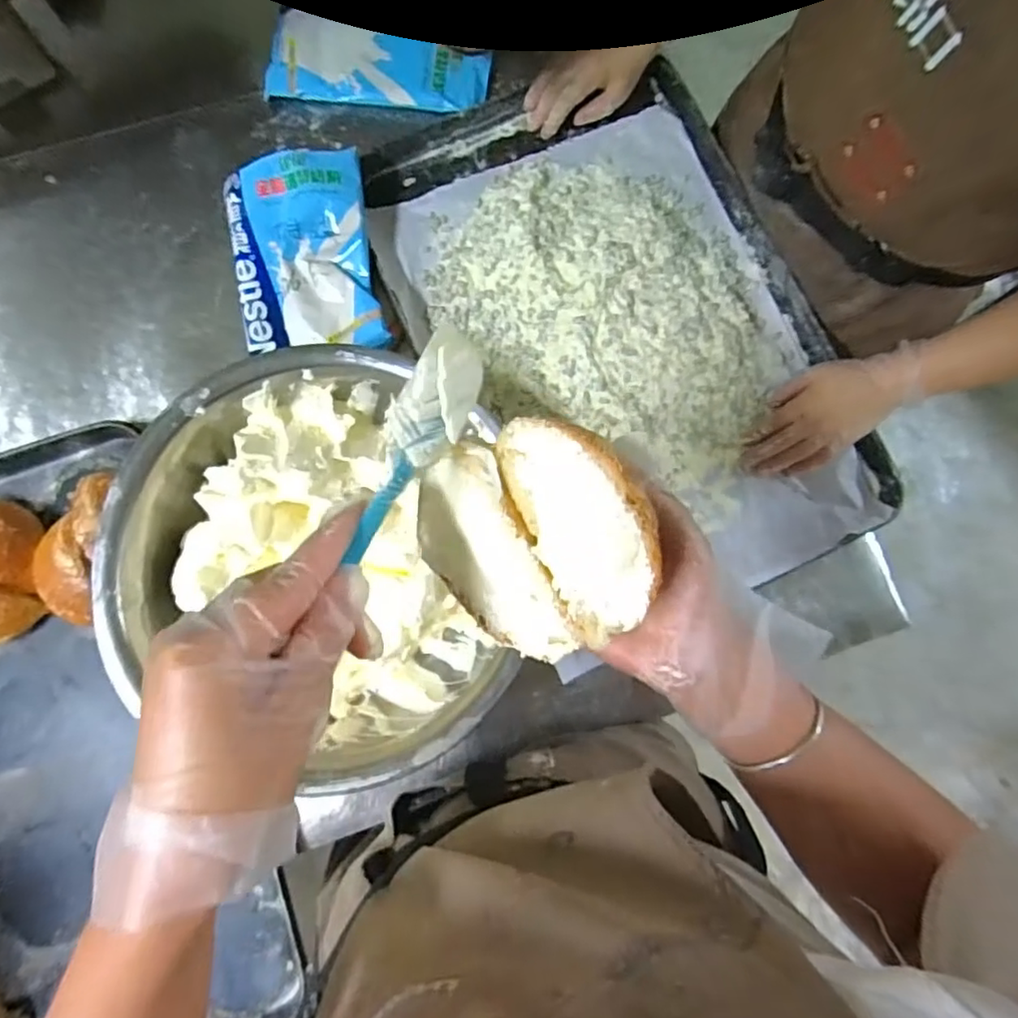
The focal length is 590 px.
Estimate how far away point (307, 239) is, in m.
0.586
